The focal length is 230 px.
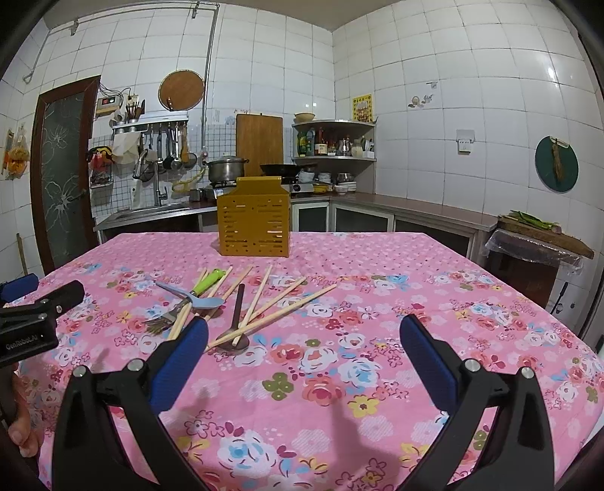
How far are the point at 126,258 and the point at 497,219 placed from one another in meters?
1.676

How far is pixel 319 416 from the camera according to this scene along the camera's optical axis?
14.6 cm

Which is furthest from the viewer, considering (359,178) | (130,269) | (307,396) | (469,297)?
(359,178)

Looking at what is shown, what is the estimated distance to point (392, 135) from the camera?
1687 millimetres

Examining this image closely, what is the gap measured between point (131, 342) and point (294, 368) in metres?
0.192

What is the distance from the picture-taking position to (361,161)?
78.64 inches

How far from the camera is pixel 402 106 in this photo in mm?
1529

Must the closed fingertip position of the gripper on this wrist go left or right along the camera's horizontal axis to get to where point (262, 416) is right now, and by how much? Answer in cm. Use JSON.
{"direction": "left", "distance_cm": 3.2}

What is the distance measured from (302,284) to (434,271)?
0.873 feet

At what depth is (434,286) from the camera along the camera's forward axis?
349 millimetres

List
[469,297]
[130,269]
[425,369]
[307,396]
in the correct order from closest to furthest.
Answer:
[425,369]
[307,396]
[469,297]
[130,269]

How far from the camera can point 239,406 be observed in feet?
0.497

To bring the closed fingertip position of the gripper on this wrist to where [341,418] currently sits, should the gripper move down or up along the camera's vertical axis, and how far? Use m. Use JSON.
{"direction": "down", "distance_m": 0.096}

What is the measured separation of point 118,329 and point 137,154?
60.86 inches

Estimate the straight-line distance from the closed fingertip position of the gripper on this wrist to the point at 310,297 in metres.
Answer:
0.190

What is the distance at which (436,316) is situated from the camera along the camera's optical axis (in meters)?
0.268

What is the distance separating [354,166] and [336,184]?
243 mm

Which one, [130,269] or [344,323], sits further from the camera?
[130,269]

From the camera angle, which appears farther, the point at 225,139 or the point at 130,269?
the point at 225,139

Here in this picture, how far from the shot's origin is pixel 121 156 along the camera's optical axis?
1.110 metres

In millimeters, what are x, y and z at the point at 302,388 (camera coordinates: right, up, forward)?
(-1, -122, 176)

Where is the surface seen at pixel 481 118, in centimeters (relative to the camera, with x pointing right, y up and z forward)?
(120.4, 87.6, 102.8)

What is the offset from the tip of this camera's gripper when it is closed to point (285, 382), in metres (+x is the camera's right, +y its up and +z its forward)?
(-0.017, -0.083, 0.054)

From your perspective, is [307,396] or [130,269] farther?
[130,269]

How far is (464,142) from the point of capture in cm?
120.4

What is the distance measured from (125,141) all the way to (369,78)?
210.0 centimetres

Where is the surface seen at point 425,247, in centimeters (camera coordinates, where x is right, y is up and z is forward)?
(32.3, 0.0, 55.4)
